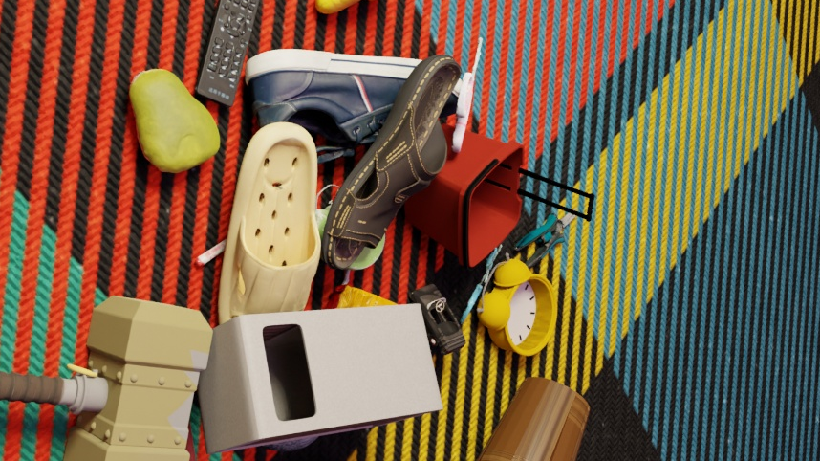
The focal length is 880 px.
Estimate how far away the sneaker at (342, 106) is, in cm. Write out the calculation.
Edges: (245, 65), (408, 77)
Real size across the line of sight ≈ 19.0 cm
Size in pixels = √((408 − 245)² + (77 − 65)²) = 163 px
Depth = focal length × real size ÷ size in pixels = 880 × 19.0 ÷ 163 = 102.6 cm
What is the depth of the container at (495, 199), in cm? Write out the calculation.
Edges: (468, 131), (588, 220)
Real size across the line of sight ≈ 17.9 cm
Size in pixels = √((588 − 468)² + (220 − 131)²) = 149 px
Depth = focal length × real size ÷ size in pixels = 880 × 17.9 ÷ 149 = 105.7 cm
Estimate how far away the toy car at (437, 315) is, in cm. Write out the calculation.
Edges: (423, 286), (453, 352)
Real size across the line of sight ≈ 9.3 cm
Size in pixels = √((453 − 423)² + (352 − 286)²) = 72 px
Depth = focal length × real size ÷ size in pixels = 880 × 9.3 ÷ 72 = 113.7 cm
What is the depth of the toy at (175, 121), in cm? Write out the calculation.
Edges: (154, 68), (188, 170)
Real size across the line of sight ≈ 11.0 cm
Size in pixels = √((188 − 154)² + (170 − 68)²) = 108 px
Depth = focal length × real size ÷ size in pixels = 880 × 11.0 ÷ 108 = 89.6 cm
